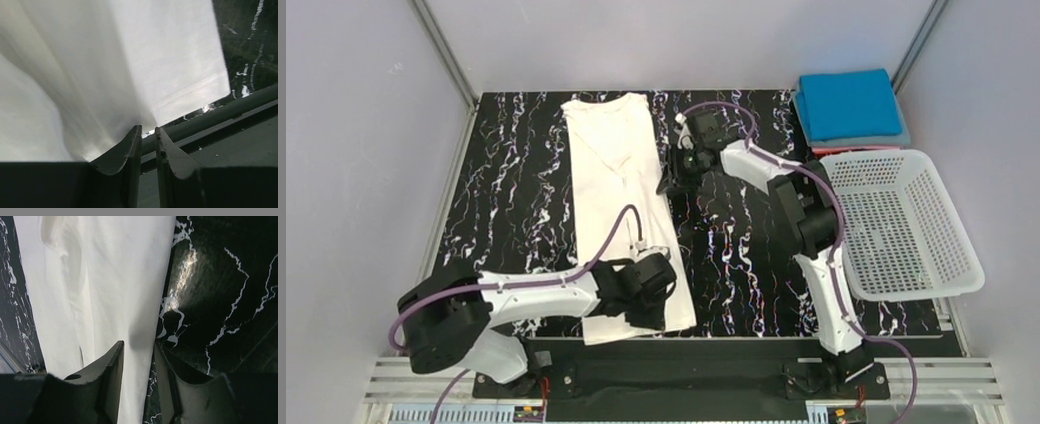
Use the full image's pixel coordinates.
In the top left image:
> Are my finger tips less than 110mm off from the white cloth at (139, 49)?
yes
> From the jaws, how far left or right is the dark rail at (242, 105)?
It comes to 9.0cm right.
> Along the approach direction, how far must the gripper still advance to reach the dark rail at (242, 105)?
The dark rail at (242, 105) is 4.4cm ahead.
